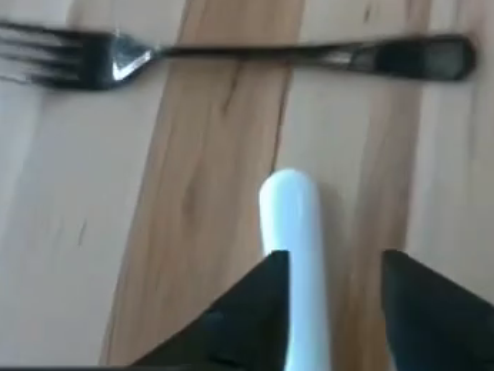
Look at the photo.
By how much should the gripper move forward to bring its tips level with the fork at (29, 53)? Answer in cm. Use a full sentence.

Moving straight along its axis, the tool tip reaches the level of the fork at (29, 53) after 8.0 centimetres.

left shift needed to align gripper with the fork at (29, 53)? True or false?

true

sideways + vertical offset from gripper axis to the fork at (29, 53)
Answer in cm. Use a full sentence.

The gripper should go 10.9 centimetres to the left and 4.6 centimetres up.

